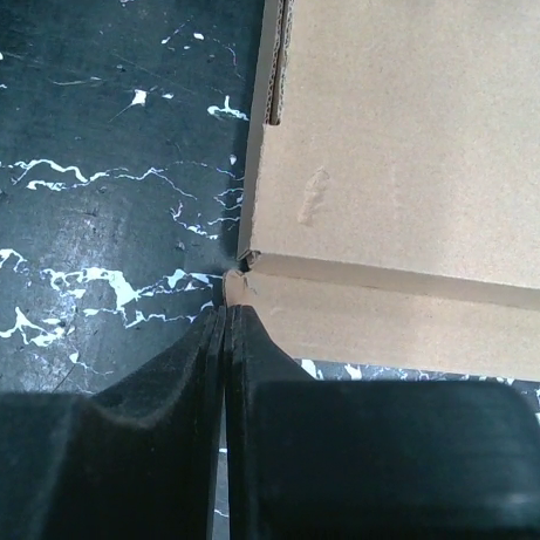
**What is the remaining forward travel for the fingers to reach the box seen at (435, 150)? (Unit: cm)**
4 cm

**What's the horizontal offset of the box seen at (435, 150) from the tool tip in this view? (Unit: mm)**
right by 71 mm

